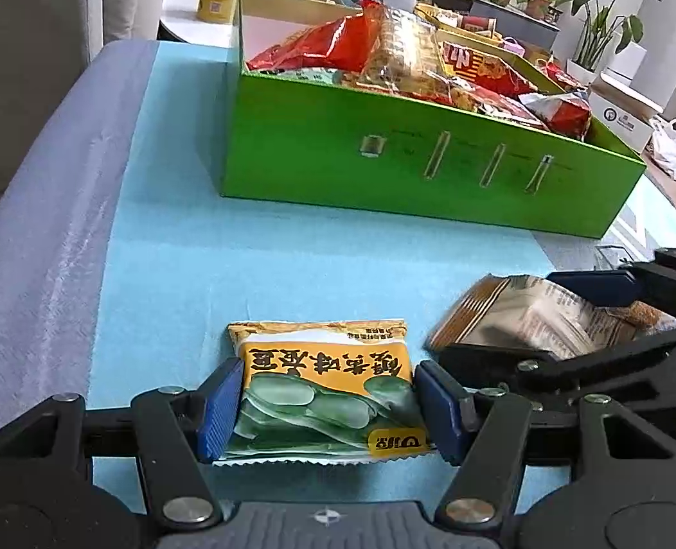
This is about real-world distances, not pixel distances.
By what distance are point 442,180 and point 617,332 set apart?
127 mm

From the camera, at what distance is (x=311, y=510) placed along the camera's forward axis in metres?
0.06

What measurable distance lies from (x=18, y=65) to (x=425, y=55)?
39.3 cm

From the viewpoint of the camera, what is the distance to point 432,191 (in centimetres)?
26.7

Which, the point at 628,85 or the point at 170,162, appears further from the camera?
the point at 628,85

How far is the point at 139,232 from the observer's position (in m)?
0.21

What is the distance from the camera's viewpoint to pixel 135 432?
0.08 metres

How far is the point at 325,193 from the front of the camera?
0.839 ft

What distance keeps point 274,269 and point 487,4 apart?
2671 mm

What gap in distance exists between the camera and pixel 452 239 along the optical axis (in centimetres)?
27.2

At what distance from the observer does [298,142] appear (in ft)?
0.76

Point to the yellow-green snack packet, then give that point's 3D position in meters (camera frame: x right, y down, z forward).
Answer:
(324, 388), at (-0.004, 0.034, 0.141)

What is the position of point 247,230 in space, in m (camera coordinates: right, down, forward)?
(-0.044, -0.021, 0.231)

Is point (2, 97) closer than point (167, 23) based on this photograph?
Yes

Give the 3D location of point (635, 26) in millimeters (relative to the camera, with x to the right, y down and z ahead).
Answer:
(2114, -1716, 2579)

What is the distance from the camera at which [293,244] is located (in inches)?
9.16

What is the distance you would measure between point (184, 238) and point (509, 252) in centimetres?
18.7

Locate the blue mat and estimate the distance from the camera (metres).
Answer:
(198, 264), 0.206 metres

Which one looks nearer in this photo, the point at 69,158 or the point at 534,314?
the point at 534,314
